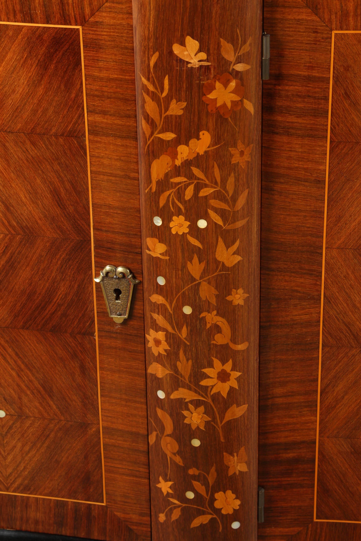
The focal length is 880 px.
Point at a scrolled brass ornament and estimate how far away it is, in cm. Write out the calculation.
Position in the image: (117, 290)
Opposite edges: (113, 265), (121, 322)
Apparent span = sqrt((121 - 113)^2 + (322 - 265)^2) = 58 px
Real span ≈ 6.8 cm
Distance = focal length * real span / apparent span = 880 * 6.8 / 58 = 103.2 cm
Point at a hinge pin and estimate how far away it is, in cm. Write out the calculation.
Position in the image: (265, 56)
Opposite edges: (265, 33), (265, 80)
Apparent span = 80 - 33 = 47 px
Real span ≈ 4.8 cm
Distance = focal length * real span / apparent span = 880 * 4.8 / 47 = 89.9 cm
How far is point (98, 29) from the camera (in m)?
0.95
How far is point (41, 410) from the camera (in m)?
1.10
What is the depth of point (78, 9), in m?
0.95
